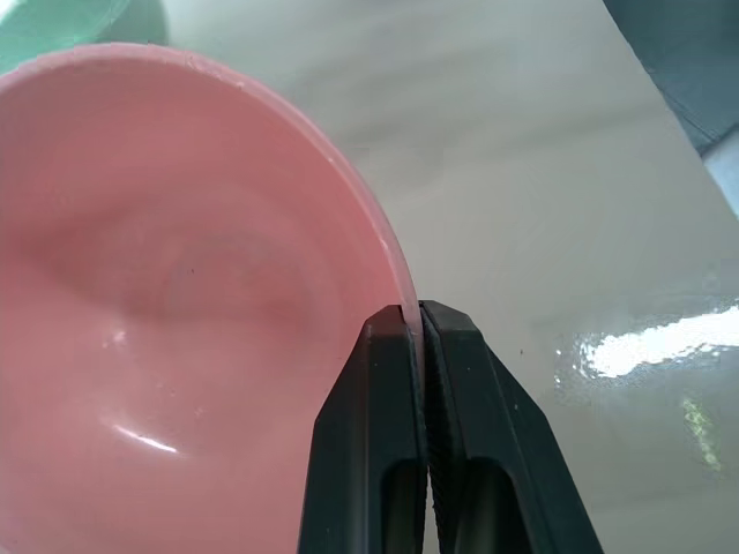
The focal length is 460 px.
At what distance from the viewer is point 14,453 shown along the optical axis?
131 millimetres

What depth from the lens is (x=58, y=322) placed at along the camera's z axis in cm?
13.9

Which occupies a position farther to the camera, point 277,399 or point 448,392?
point 277,399

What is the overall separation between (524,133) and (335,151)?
0.13 m

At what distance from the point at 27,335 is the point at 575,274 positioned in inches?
6.85

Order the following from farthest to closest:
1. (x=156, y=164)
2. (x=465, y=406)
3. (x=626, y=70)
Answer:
(x=626, y=70) → (x=156, y=164) → (x=465, y=406)

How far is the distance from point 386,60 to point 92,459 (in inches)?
8.07

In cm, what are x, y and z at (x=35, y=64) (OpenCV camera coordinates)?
(-6.0, -3.9, 8.1)

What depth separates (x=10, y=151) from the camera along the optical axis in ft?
0.32

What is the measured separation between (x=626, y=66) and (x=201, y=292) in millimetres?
184

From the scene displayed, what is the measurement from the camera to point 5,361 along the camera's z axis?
132 mm

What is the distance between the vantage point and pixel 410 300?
82 millimetres

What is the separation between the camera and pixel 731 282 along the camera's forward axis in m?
0.14

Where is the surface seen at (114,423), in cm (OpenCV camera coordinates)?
(-8.1, 4.6, 14.3)

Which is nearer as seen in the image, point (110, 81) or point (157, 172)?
point (110, 81)

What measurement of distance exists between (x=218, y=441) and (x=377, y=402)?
0.310 feet

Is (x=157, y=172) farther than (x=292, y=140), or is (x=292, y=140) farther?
(x=157, y=172)

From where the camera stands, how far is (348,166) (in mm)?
77

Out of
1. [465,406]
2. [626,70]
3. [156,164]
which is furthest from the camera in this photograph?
[626,70]

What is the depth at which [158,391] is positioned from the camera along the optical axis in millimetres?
144

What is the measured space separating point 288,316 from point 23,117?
0.08 metres

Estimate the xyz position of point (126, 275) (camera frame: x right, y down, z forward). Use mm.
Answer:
(-76, -1, 141)

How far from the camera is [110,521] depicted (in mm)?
133
